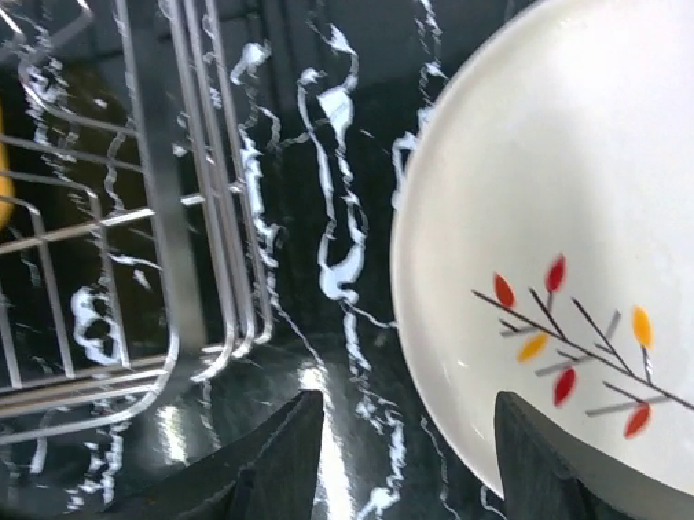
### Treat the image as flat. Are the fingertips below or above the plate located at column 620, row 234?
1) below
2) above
1

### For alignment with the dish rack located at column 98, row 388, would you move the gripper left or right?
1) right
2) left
2

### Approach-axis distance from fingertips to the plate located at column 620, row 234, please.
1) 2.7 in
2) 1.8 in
1

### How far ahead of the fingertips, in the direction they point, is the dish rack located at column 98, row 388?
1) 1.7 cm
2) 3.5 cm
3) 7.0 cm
3

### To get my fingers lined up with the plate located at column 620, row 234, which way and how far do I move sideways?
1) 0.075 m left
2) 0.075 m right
2

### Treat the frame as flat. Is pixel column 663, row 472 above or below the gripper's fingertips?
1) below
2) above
1

